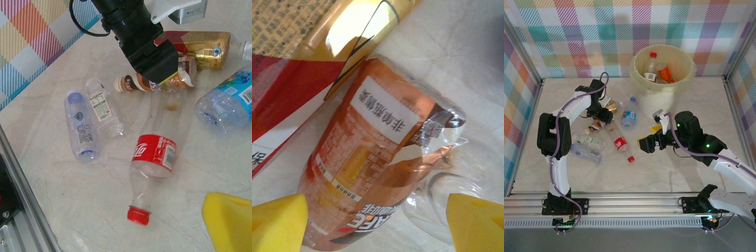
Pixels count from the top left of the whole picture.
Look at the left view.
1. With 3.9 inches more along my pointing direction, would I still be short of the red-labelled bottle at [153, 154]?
Yep
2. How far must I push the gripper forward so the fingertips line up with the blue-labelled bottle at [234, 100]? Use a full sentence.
Projected onto the approach axis, the distance from the fingertips to the blue-labelled bottle at [234, 100] comes to 20.4 centimeters.
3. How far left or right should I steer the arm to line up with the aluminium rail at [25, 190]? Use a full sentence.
The sideways correction needed to align the end effector with the aluminium rail at [25, 190] is 15.7 centimeters left.
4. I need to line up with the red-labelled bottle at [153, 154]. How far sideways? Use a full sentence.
Lining my fingers up with the red-labelled bottle at [153, 154] takes a sideways move of 8.2 centimeters right.
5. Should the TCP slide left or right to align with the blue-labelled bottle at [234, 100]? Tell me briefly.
The blue-labelled bottle at [234, 100] lies to the gripper's right.
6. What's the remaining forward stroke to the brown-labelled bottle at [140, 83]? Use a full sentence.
To be level with the brown-labelled bottle at [140, 83], the gripper must still advance 34.3 centimeters.
